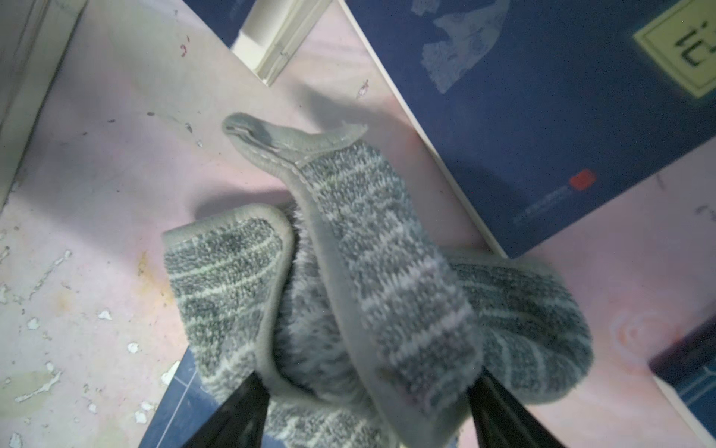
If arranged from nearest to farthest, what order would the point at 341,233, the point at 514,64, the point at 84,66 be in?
the point at 341,233 → the point at 514,64 → the point at 84,66

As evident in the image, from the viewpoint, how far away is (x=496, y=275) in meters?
0.114

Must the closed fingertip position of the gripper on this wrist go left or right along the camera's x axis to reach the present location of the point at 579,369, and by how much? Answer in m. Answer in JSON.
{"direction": "right", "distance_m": 0.084}

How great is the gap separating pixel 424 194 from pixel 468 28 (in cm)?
6.7

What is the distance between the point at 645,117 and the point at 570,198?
0.124ft

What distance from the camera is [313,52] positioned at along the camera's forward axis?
0.393 ft

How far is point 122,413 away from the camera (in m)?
0.150

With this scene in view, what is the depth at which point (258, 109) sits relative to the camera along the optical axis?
0.411 ft

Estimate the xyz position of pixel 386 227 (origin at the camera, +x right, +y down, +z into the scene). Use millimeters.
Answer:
(10, 0, 84)

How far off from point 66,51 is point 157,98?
54 millimetres

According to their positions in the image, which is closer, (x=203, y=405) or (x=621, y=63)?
(x=621, y=63)

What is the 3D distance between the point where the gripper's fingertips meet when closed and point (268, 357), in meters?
0.034

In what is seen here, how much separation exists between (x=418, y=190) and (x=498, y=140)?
0.038 meters

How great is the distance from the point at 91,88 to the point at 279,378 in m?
0.169

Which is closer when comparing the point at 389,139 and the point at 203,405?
the point at 389,139

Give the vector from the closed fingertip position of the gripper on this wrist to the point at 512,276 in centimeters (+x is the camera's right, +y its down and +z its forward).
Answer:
(6.9, -3.0, 1.7)

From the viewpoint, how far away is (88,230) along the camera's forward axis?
0.460 ft

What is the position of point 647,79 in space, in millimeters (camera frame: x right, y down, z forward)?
(111, -53, 96)

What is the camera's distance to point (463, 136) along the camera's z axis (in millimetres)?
109

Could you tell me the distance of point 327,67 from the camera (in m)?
0.120

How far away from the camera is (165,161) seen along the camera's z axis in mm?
132

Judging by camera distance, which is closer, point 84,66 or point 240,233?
point 240,233

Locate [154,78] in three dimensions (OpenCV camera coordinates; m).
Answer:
(-0.104, -0.071, 0.129)

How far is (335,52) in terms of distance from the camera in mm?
119

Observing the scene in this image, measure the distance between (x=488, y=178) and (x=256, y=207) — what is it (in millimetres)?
101

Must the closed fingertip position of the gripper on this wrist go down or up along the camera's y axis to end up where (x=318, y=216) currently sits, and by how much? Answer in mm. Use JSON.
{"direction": "up", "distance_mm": 54}

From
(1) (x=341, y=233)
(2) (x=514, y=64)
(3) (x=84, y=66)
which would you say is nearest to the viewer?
(1) (x=341, y=233)
